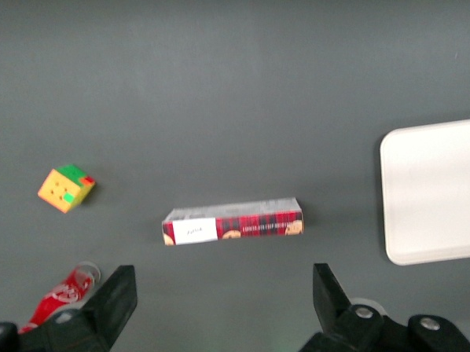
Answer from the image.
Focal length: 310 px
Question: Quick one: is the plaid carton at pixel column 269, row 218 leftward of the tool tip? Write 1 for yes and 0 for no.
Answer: 0

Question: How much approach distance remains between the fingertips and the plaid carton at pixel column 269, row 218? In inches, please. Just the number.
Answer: 13.0

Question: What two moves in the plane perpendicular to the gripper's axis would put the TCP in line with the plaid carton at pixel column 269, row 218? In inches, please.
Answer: right: 2.2; down: 3.4

